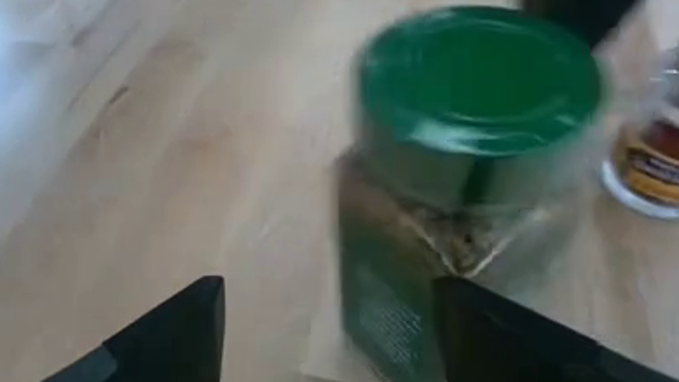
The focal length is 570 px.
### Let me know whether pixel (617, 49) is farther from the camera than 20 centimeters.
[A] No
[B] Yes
[B] Yes

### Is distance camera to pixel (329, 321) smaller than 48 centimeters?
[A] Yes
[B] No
[A] Yes

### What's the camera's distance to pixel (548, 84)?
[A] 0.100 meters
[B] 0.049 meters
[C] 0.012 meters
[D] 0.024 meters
[A] 0.100 meters

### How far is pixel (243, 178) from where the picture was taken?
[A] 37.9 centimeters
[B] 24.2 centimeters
[B] 24.2 centimeters

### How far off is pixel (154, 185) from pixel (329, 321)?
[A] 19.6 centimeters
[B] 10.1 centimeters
[B] 10.1 centimeters

